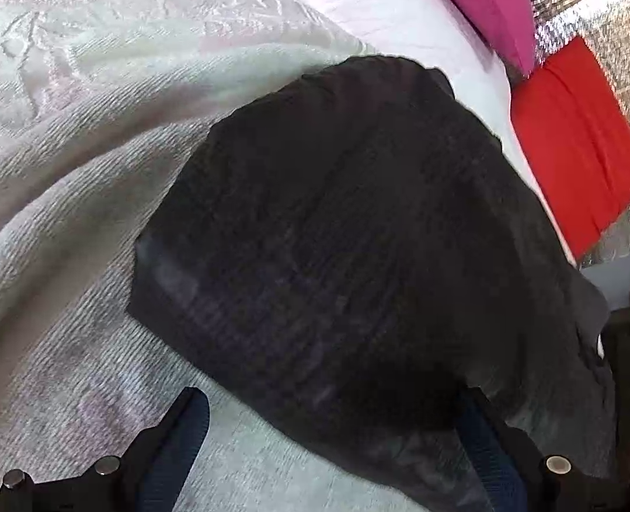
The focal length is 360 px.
### Can you measure the red cloth @ (575, 140) to the spot at (437, 478)? Roughly is fine.
79cm

### Tell me if the red cloth @ (575, 140) is beyond 90cm from the camera. Return a boolean.
False

### How far is the spot at (506, 37) from me, looking through this camera? Roughly is fine.
35cm

### distance camera the spot at (437, 478)
Roughly is fine.
10cm

### Camera distance of the spot at (69, 452)? Roughly is fine.
9cm

### camera to the spot at (45, 270) distance pls
Roughly is fine.
10cm

